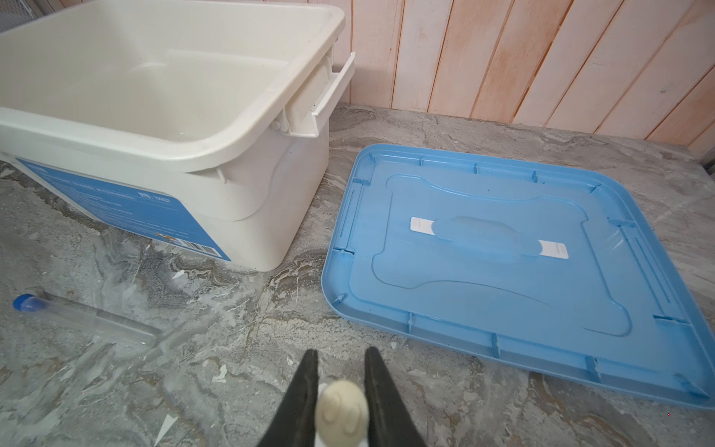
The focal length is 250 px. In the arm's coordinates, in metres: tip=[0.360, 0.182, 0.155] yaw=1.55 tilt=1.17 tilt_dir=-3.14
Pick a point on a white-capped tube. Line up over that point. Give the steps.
White-capped tube: at (341, 406)
Going straight down, the gripper lands at: (346, 404)
Gap right in the image: about 0.002 m
Gap up in the image: about -0.015 m
Image right, in the arm's axes = (cos(yaw), sin(yaw)) = (cos(1.55), sin(1.55)) = (0.021, 1.000)
Image up, in the arm's axes = (-sin(yaw), cos(yaw)) = (-1.000, 0.021)
Move = gap right * image right + gap up * image up = 0.002 * (0.021, 1.000) + (-0.015) * (-1.000, 0.021) = (0.015, 0.002) m
Target = tip + move = (0.360, 0.182) + (0.015, 0.002) = (0.375, 0.184) m
Distance to move = sqrt(0.015^2 + 0.002^2) = 0.015 m
Already lined up (within 0.02 m)? 0.015 < 0.02, so yes
